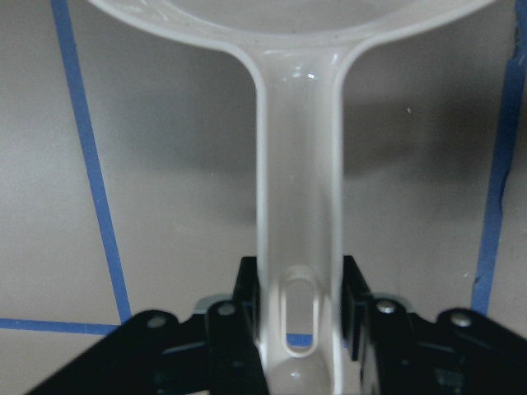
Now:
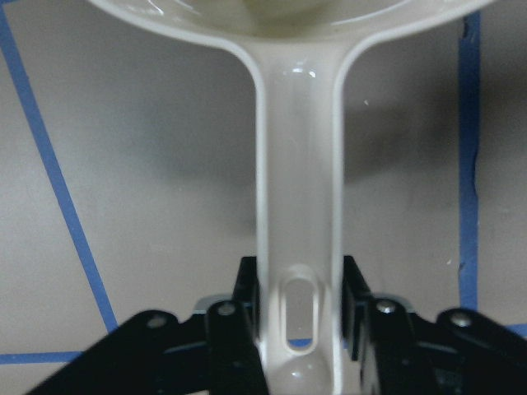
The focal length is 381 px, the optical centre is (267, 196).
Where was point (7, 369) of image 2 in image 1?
[10, 334]
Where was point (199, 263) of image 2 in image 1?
[219, 250]
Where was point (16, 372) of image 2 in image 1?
[19, 338]
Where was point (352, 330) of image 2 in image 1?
on the gripper
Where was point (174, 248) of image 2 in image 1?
[197, 233]
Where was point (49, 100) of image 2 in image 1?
[90, 71]
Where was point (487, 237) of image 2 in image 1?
[505, 255]
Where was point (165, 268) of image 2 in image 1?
[185, 251]
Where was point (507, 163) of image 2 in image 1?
out of view
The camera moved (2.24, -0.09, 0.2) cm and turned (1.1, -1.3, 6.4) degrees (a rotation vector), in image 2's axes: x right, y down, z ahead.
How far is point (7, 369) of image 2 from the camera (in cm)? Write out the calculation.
Same point in image 1: (10, 334)
Lens distortion: small
Corrected for the turn = (10, 334) rotated by (-1.1, 1.3, -6.4) degrees = (38, 367)
Disparity in x = 38 - 7 = 31 px
Pixels from centre = 38 - 267 = -229 px
Depth = (focal length * move right - pixels from centre * move ahead) / disparity = (381 * 2.24 - (-229) * 0.2) / 31 = (853.44 - (-45.8)) / 31 = 899.24 / 31 = 29.0 cm
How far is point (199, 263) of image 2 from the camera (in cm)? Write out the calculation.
Same point in image 1: (219, 250)
Lens distortion: small
Corrected for the turn = (219, 250) rotated by (-1.1, 1.3, -6.4) degrees = (234, 262)
Disparity in x = 234 - 199 = 35 px
Pixels from centre = 234 - 267 = -33 px
Depth = (focal length * move right - pixels from centre * move ahead) / disparity = (381 * 2.24 - (-33) * 0.2) / 35 = (853.44 - (-6.6)) / 35 = 860.04 / 35 = 24.6 cm
